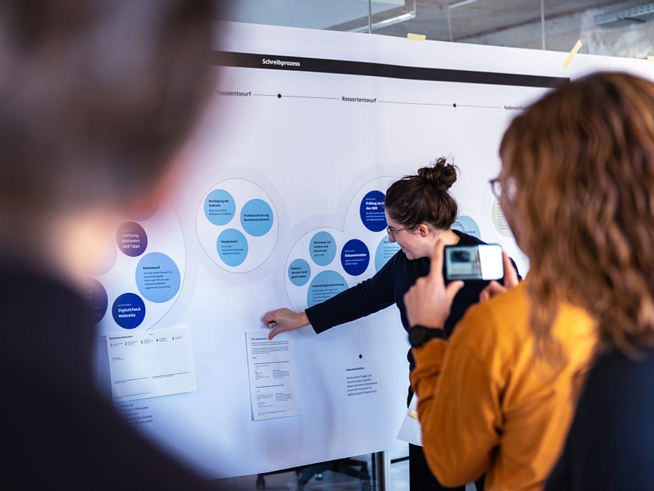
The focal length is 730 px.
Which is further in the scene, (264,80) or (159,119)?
(264,80)

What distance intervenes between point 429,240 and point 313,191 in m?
0.54

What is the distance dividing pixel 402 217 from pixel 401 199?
7cm

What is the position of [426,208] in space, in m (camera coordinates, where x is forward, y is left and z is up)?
(2.91, -0.40, 0.15)

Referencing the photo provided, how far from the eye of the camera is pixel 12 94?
260 mm

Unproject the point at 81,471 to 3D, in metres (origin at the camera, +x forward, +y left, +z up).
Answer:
(0.27, 0.09, -0.08)

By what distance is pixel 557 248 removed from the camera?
127 centimetres

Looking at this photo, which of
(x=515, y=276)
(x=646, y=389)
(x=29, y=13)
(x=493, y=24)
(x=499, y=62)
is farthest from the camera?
(x=493, y=24)

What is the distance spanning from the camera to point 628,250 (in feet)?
4.00

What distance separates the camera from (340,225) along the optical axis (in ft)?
10.4

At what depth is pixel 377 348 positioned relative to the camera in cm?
322

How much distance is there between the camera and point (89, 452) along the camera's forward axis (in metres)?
0.27

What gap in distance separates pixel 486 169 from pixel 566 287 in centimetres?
233

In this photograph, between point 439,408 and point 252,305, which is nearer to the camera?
point 439,408

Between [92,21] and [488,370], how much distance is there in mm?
1271

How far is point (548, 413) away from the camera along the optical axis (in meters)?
1.46

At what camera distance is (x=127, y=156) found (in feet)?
0.90

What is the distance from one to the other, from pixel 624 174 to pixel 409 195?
1713 millimetres

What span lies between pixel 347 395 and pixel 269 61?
1431mm

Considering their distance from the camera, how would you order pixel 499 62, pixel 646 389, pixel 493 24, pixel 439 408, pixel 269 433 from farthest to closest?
pixel 493 24, pixel 499 62, pixel 269 433, pixel 439 408, pixel 646 389

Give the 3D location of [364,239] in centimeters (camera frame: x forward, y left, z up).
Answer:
(326, -17, 3)

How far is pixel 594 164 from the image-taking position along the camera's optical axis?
4.09 feet

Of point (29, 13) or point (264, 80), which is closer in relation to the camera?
point (29, 13)
